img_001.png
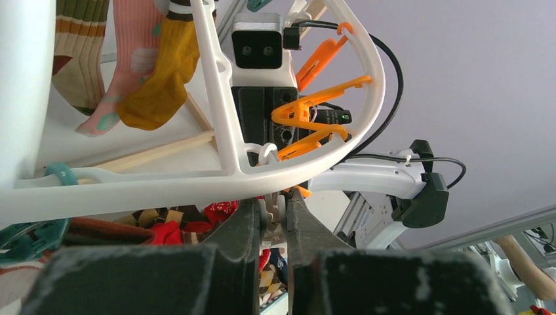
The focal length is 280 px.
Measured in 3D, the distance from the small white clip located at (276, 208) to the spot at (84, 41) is thirty-eight centimetres.
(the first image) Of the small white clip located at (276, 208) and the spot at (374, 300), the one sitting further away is the small white clip located at (276, 208).
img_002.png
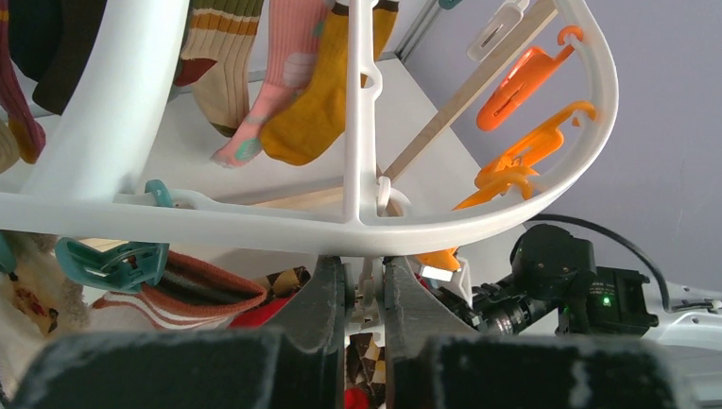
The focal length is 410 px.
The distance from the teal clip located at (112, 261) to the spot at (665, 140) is eighty-four centimetres.
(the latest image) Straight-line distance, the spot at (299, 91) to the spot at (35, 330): thirty-five centimetres.
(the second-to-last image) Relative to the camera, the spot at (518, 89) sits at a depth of sixty-five centimetres.
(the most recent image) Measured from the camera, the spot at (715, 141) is sixty-four centimetres away.
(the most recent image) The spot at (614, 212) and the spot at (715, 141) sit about twenty-one centimetres from each other.
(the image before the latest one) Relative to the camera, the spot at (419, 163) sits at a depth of forty-one centimetres.
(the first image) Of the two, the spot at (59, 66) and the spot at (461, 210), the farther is the spot at (461, 210).
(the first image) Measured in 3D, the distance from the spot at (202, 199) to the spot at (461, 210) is ninety-four centimetres.
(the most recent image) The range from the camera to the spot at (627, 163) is seventy-five centimetres.
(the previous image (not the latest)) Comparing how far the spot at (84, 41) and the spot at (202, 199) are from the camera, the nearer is the spot at (202, 199).
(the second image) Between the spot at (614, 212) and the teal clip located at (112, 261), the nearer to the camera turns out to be the teal clip located at (112, 261).
